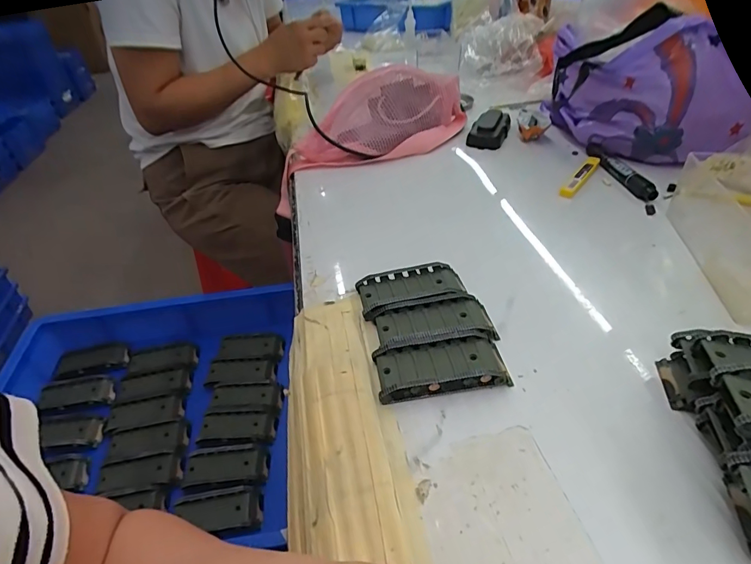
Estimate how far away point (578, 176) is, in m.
0.547
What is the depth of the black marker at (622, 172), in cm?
55.3
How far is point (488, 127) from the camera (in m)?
0.657
